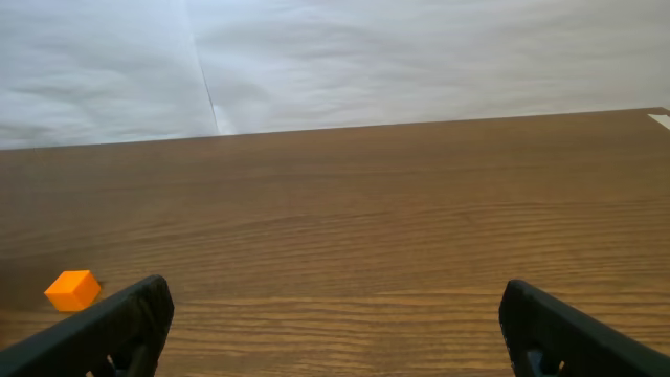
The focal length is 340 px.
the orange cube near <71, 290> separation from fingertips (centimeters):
32
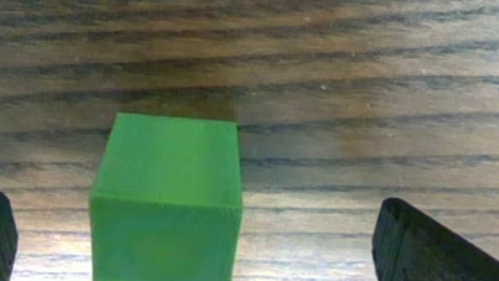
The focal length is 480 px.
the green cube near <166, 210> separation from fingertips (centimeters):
2
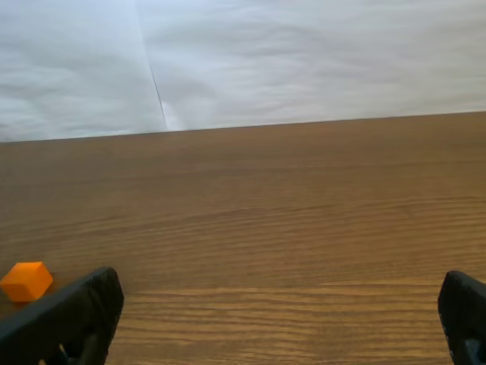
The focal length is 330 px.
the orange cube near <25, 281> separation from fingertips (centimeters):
32
